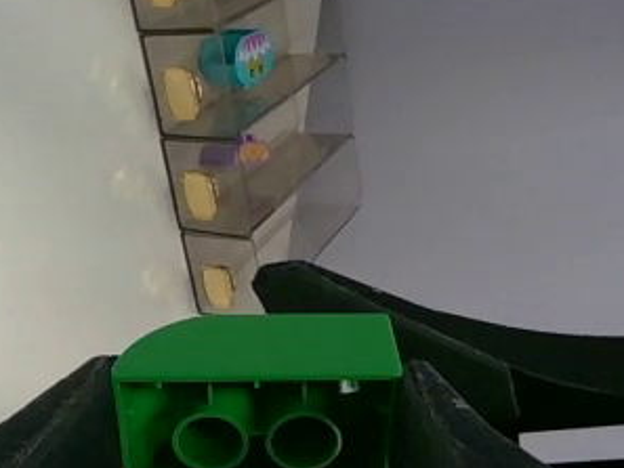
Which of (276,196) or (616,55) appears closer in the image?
(276,196)

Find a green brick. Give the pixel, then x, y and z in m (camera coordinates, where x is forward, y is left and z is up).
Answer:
(257, 424), at (0.133, 0.009, -0.031)

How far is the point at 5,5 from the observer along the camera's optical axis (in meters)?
0.471

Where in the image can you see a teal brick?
(240, 53)

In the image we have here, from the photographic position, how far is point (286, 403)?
132mm

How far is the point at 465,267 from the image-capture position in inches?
31.98

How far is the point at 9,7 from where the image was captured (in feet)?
1.553

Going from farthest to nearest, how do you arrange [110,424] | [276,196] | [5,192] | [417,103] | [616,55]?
[417,103] > [616,55] > [276,196] > [5,192] > [110,424]

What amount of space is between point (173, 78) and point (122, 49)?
40 millimetres

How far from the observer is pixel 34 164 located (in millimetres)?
501

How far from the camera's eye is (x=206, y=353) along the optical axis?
0.441ft

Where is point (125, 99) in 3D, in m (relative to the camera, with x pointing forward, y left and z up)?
(0.577, 0.131, 0.094)

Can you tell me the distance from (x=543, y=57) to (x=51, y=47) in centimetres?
48.8

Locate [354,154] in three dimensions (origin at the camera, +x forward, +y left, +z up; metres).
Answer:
(0.825, -0.041, 0.078)

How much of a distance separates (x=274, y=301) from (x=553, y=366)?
2.86 inches

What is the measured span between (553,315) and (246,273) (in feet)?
1.018

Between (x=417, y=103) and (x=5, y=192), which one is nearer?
(x=5, y=192)

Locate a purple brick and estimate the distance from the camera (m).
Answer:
[219, 154], 0.601 m

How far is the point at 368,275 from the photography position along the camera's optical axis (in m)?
0.849

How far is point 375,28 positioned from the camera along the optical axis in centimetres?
87.9
